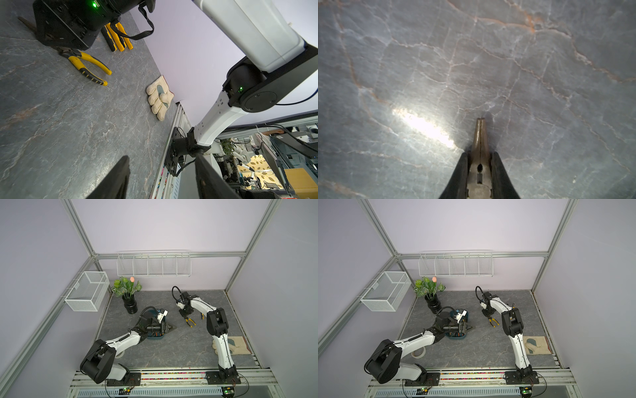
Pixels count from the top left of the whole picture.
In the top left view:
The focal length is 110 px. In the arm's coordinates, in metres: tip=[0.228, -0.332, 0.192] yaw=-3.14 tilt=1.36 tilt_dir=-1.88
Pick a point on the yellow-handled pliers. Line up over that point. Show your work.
Yellow-handled pliers: at (76, 63)
Going straight down, the gripper lands at: (66, 180)
Error right in the picture ≈ -0.081 m, after correcting for the viewing angle (in raw pixels, the point is right of the landing spot)
Error up in the picture ≈ 0.179 m
Picture right, in the arm's axes = (cos(yaw), sin(yaw)) = (cos(-3.14), sin(-3.14)) = (-1.000, -0.002)
Picture up, in the arm's axes = (-sin(yaw), cos(yaw)) = (0.002, -1.000)
Move = error right × picture right + error up × picture up = -0.081 × (-1.000, -0.002) + 0.179 × (0.002, -1.000) = (0.081, -0.179) m
New position = tip + move = (0.228, -0.332) + (0.081, -0.179) = (0.309, -0.511) m
Distance to move = √(0.081² + (-0.179)²) = 0.196 m
Lined up before moving (within 0.02 m)? 0.196 ≥ 0.02, so no
